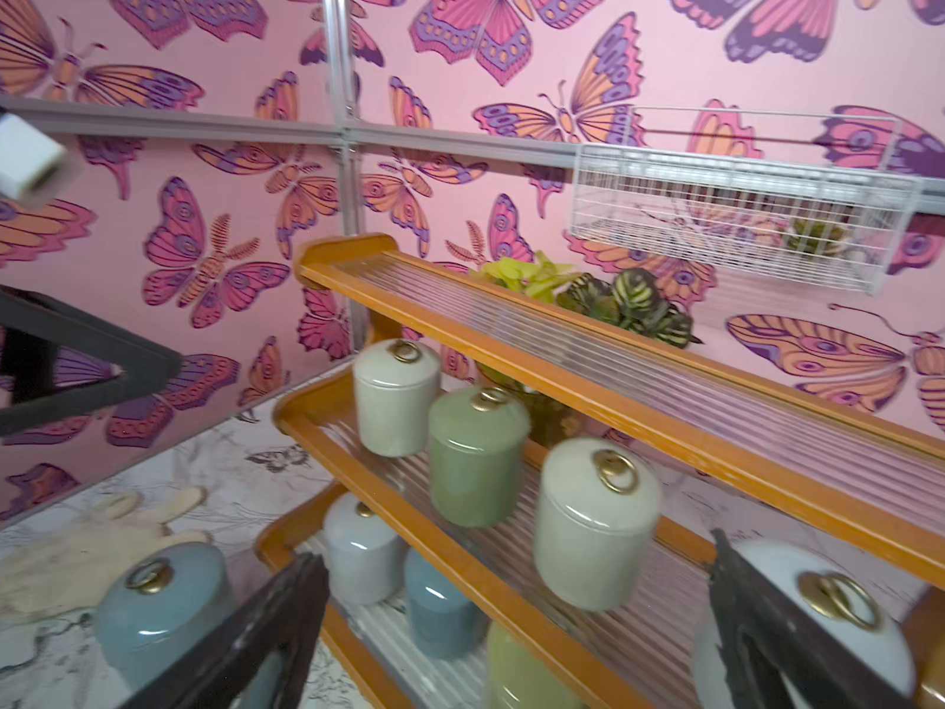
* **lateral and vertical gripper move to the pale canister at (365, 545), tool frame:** left 0.135 m and down 0.217 m
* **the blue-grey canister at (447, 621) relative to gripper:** left 0.057 m, down 0.251 m and forward 0.139 m
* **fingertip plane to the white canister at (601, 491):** 0.114 m
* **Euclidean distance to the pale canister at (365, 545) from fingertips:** 0.313 m
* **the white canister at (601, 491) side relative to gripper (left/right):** right
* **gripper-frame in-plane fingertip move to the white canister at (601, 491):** right 0.050 m and down 0.088 m
